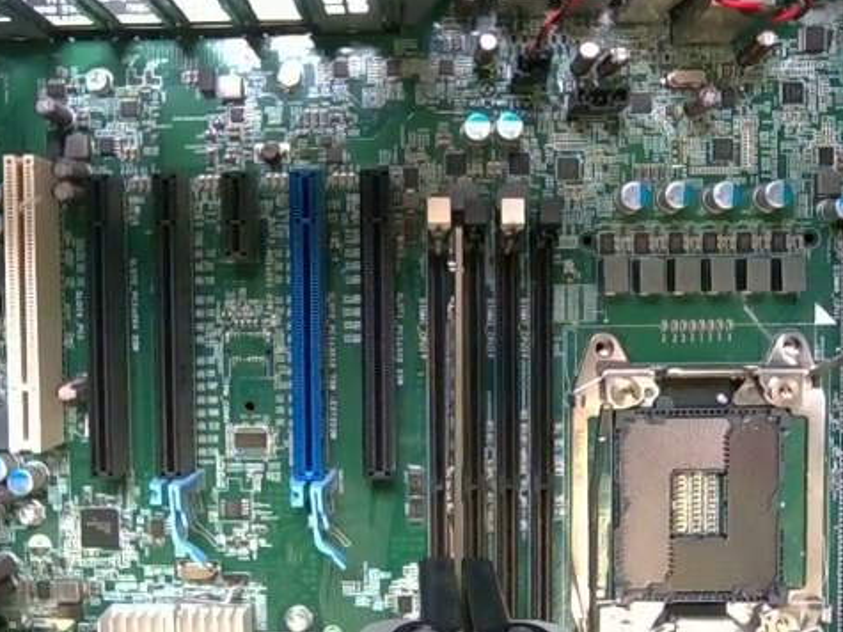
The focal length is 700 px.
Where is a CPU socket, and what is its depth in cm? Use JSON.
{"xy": [698, 499], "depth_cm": 21.0}
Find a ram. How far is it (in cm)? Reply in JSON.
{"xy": [458, 410], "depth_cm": 21.0}
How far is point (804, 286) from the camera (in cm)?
20.3
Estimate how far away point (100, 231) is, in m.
0.205
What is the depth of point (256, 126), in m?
0.212
